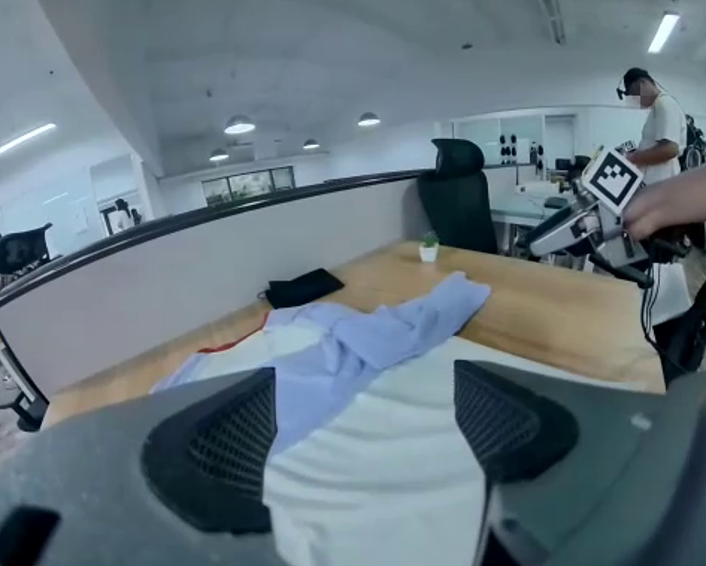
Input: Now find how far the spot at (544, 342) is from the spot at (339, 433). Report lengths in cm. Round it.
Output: Approximately 35cm.
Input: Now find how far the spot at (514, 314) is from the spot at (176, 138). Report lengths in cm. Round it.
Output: Approximately 691cm.
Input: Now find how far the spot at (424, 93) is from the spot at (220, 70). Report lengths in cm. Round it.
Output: Approximately 446cm.
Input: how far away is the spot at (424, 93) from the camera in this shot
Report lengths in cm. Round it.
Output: 418cm, roughly.
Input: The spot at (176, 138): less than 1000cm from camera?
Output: Yes.
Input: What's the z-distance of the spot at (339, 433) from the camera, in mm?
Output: It's roughly 247mm from the lens.
